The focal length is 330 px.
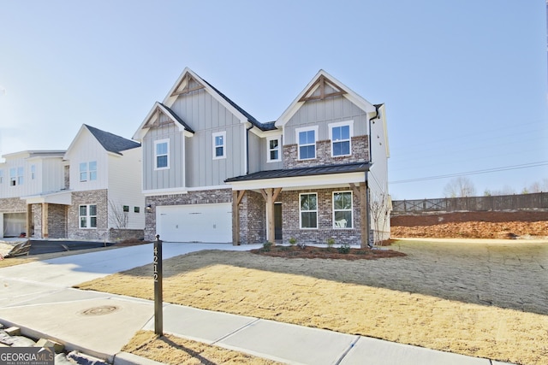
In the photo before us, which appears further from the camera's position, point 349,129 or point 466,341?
point 349,129

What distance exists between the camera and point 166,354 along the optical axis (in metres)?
4.26

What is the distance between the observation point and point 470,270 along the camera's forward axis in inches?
350

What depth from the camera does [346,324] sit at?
511 centimetres

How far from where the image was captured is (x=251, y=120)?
18.8 metres

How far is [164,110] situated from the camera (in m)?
18.4

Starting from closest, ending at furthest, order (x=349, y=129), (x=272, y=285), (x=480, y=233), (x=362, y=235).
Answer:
1. (x=272, y=285)
2. (x=362, y=235)
3. (x=349, y=129)
4. (x=480, y=233)

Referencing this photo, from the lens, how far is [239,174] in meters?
17.0

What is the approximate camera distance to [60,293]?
309 inches

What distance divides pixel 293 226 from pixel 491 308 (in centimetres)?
1107

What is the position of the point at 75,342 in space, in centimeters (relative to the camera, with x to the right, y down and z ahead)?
(-291, 235, 478)

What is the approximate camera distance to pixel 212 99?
717 inches

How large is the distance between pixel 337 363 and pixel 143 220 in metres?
24.2

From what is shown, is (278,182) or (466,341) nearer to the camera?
(466,341)

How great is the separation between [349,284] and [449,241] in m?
14.9

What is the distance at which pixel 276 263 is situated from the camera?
1016 cm

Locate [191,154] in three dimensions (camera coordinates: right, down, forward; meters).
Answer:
(-4.72, -1.61, 18.59)

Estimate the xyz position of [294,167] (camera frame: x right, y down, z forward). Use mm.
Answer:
(1061, -737, 16469)

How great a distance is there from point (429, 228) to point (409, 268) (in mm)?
17905

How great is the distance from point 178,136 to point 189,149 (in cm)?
94

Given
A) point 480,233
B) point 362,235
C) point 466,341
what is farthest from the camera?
point 480,233

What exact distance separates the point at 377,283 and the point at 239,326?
3.61m
